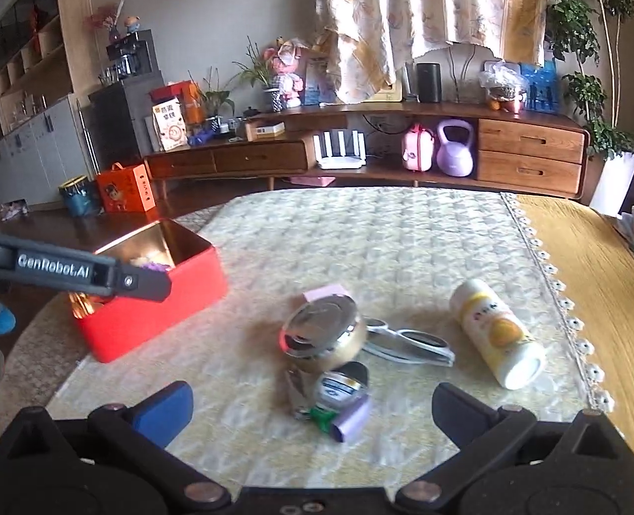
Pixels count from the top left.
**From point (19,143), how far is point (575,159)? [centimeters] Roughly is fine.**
445 centimeters

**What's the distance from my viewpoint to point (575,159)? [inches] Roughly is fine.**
52 inches

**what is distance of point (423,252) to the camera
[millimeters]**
469 millimeters

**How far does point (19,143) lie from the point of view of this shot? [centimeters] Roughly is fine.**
273 centimeters

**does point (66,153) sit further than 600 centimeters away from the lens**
no

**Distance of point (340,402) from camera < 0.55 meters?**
yes

